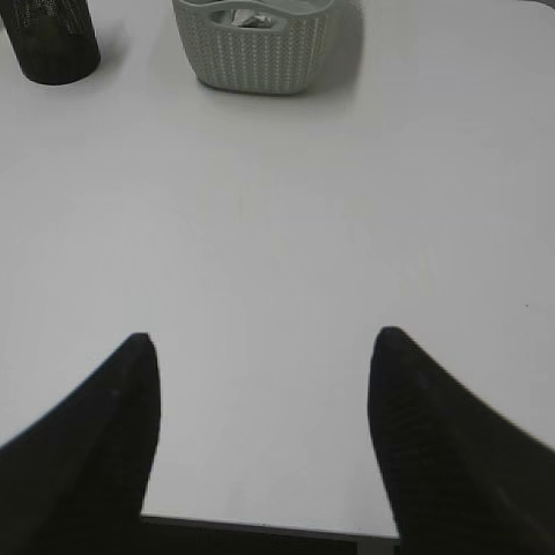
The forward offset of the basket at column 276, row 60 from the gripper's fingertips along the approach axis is 42.1 cm.
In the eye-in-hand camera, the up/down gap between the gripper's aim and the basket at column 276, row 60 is 2.4 cm up.
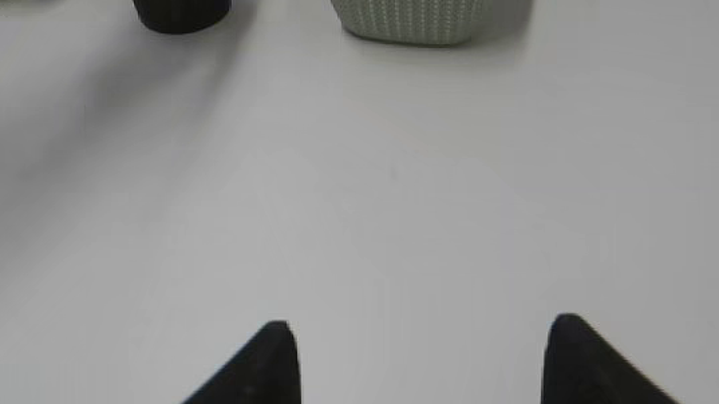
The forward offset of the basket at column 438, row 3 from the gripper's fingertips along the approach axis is 41.9 cm.
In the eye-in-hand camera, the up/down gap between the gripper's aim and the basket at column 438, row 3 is 2.6 cm up.
